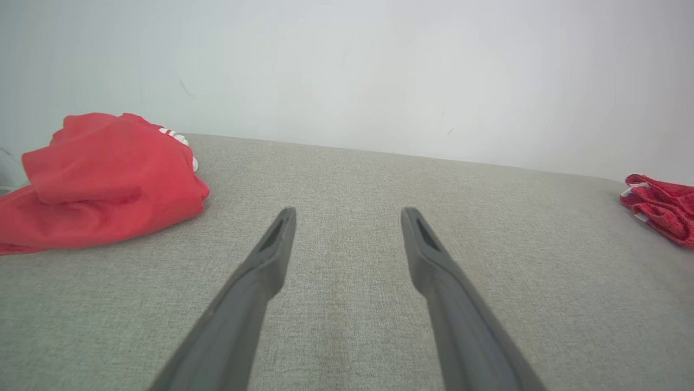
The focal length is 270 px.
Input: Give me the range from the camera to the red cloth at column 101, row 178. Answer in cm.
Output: 18.9 centimetres
